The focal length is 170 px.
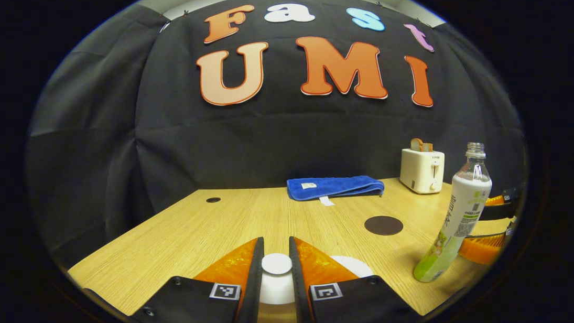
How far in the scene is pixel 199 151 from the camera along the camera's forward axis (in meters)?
0.62

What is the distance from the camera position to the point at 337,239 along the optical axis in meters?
0.31

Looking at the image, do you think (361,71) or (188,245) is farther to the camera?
(361,71)

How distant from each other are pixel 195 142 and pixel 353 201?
2.105ft

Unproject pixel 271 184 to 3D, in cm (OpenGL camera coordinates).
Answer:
(-6.2, -10.7, -68.4)

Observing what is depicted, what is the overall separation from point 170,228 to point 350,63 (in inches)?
34.36

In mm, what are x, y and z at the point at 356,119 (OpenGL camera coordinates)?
(271, 187, -598)

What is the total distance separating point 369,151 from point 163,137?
869mm

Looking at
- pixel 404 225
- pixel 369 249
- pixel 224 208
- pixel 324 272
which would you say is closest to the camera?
pixel 324 272

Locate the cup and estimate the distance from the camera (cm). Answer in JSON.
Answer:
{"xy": [277, 265], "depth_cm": 9.8}

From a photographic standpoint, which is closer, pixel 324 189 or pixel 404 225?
pixel 404 225

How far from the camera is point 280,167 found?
663 mm

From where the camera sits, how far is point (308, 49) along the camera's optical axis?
0.53 meters

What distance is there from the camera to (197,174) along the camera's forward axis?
2.111 feet

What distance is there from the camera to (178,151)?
604mm

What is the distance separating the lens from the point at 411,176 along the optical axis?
0.50 meters

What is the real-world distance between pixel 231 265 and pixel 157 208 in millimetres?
795

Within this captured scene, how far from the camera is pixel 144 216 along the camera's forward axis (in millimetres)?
518
